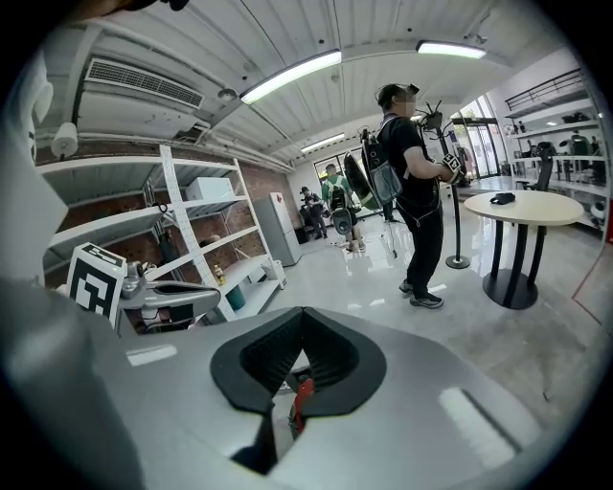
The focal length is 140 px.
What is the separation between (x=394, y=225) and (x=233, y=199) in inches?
126.19

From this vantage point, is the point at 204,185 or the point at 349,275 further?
the point at 349,275

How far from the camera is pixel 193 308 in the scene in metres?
0.141

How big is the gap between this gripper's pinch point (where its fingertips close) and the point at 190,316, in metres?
0.142

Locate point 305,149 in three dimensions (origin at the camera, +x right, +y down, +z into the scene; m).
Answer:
(-0.059, -2.331, 3.218)

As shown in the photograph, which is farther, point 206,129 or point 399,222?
point 399,222

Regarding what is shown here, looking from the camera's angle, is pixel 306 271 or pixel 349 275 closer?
pixel 349 275

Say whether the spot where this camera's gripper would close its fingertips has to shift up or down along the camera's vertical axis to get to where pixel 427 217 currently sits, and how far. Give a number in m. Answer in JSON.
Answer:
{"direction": "up", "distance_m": 0.206}

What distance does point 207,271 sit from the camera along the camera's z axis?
1008 mm

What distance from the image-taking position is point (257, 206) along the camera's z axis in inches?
100.73

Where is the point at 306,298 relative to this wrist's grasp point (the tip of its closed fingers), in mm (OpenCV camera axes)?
(1, 596, 1544)

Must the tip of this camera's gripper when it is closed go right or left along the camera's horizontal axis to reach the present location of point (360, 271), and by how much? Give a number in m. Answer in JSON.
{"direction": "right", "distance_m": 0.703}

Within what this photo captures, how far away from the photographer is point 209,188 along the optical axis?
121.5 cm

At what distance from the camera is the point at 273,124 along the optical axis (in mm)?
2252

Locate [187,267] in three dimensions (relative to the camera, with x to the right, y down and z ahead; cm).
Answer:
(-136.1, 27.2, 134.9)

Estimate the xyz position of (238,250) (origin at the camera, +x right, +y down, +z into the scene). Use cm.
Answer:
(-102.1, 10.1, 203.4)

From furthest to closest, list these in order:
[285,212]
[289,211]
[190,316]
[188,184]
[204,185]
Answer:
[289,211] > [285,212] > [188,184] > [204,185] > [190,316]

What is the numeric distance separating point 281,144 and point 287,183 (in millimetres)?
1860

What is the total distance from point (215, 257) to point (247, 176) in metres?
1.968

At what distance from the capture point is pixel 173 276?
43.99 inches

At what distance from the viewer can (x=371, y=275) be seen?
64.68 inches

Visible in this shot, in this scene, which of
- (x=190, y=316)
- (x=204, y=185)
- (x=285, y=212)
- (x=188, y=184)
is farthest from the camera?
(x=285, y=212)

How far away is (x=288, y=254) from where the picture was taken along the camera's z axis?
272.3cm

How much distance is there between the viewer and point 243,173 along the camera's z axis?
2726 millimetres

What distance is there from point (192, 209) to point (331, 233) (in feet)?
11.992

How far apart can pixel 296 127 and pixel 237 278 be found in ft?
10.496

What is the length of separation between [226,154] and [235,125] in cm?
53.1
